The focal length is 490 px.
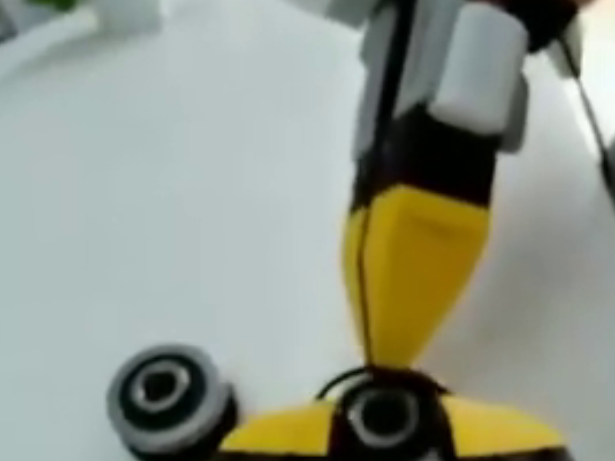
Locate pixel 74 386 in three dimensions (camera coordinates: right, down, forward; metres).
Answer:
(-0.095, 0.064, 0.176)

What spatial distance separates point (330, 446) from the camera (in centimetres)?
9.4

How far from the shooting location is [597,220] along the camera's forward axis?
0.657 ft

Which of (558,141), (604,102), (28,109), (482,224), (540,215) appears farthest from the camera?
(604,102)

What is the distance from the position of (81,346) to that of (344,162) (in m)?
0.17

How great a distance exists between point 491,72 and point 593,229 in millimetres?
126

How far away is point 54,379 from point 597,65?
3.00m

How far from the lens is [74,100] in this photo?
47.3 centimetres

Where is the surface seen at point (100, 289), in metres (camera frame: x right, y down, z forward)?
(-0.100, 0.030, 0.221)

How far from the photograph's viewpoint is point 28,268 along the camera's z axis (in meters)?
0.24

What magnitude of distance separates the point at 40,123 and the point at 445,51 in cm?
44.9

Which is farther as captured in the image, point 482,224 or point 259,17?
point 259,17

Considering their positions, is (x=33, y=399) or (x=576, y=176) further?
(x=576, y=176)

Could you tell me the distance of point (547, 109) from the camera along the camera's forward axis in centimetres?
29.3

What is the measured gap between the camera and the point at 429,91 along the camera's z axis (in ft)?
0.38

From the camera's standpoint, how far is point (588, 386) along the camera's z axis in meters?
0.14

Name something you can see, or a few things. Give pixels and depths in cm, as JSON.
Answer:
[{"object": "metal wheel", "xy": [388, 420], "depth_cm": 12.6}]

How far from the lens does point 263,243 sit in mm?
230
